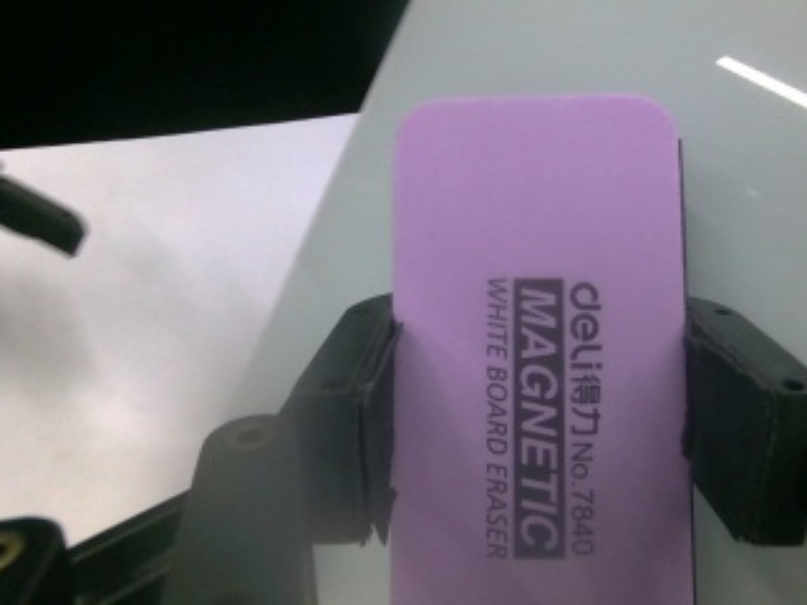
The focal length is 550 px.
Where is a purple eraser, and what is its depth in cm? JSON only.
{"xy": [543, 485], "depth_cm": 7.9}
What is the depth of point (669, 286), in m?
0.083
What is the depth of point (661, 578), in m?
0.078
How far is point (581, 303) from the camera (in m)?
0.083
